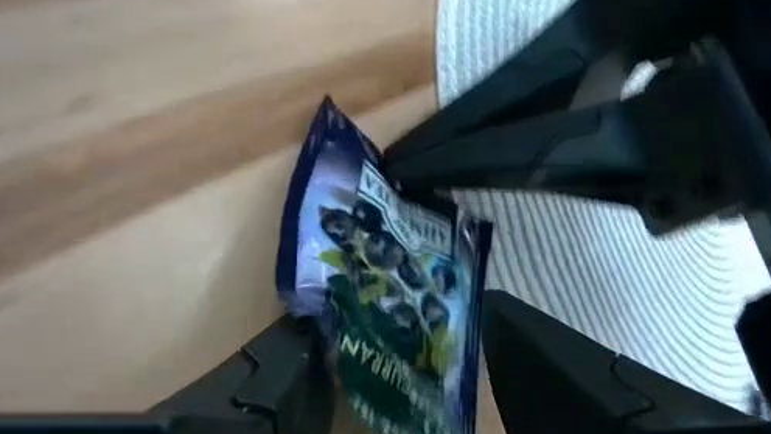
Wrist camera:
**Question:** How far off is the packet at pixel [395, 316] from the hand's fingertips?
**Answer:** 0.8 cm

